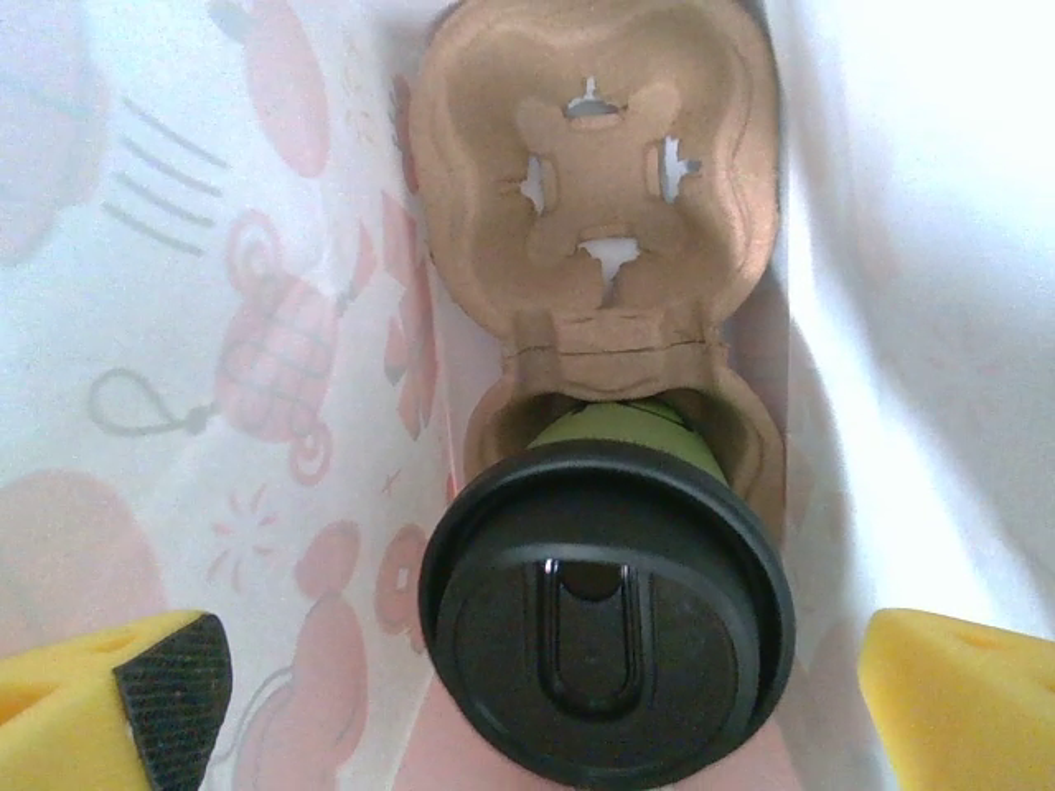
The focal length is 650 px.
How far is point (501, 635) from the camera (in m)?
0.141
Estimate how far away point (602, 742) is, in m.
0.148
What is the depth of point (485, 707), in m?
0.149
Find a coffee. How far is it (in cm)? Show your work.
Location: (607, 618)
Endpoints: (452, 695), (758, 534)
Span in pixels = √((758 - 452)² + (695 - 534)²) = 346 px
Real span ≈ 7.8 cm
Distance from the camera = focal length · real span / span in pixels = 650 · 7.8 / 346 = 14.7 cm
